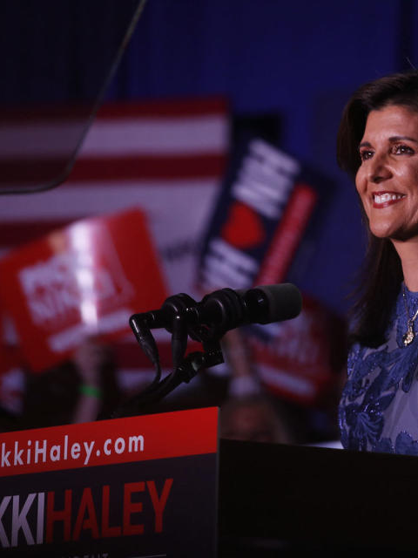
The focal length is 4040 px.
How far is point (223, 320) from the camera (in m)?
6.626
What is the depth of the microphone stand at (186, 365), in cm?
653.3
